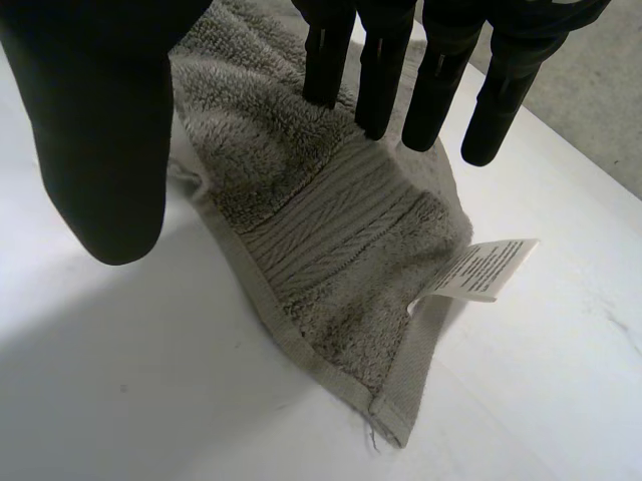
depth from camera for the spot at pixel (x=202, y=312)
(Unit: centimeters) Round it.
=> 16 cm.
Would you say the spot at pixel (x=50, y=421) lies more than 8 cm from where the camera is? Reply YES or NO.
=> YES.
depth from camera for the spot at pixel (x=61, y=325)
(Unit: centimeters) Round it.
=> 14 cm.
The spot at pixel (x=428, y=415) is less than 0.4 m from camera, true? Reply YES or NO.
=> YES.
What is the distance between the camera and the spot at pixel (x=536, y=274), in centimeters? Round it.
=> 27 cm.
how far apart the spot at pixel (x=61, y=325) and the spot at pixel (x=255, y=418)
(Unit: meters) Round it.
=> 0.08 m.
